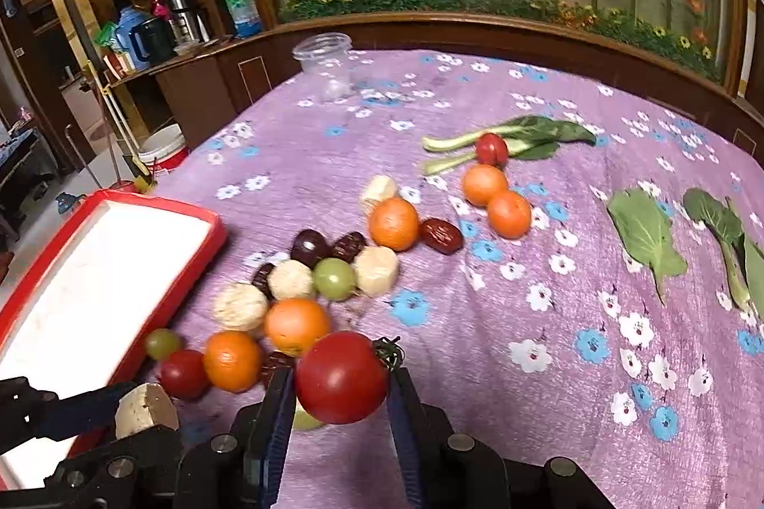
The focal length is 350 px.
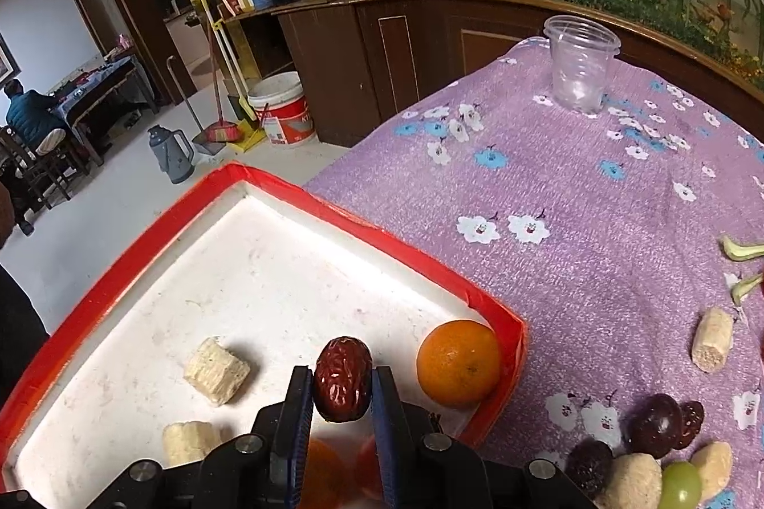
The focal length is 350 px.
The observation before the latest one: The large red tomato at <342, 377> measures 2.9 cm across.
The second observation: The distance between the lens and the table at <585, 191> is 19.4 cm.
